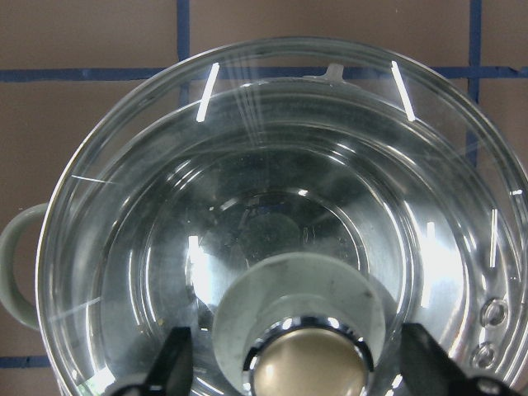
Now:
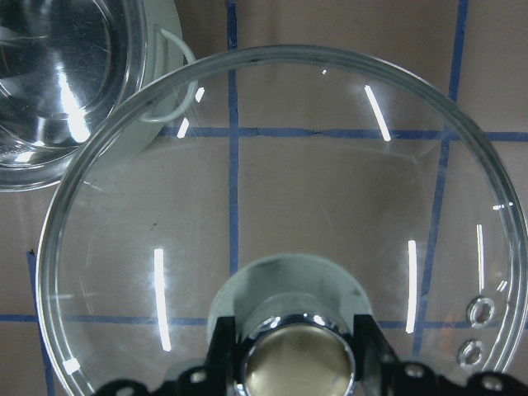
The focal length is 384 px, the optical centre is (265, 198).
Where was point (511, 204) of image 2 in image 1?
moved
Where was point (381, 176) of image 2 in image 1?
out of view
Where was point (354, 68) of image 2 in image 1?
moved
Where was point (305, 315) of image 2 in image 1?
moved
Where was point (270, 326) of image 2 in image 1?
moved
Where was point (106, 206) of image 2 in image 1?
out of view
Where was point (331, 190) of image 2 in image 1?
out of view
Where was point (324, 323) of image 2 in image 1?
moved
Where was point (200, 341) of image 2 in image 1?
out of view
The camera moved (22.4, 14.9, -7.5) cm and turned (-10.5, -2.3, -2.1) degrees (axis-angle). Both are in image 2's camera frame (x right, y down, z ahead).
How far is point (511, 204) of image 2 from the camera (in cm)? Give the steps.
In image 1: it moved, so can't triangulate
Depth by eye ~ 18.8 cm
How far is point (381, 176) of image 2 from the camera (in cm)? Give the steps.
In image 1: out of view, so can't triangulate
Depth by eye ~ 43.6 cm
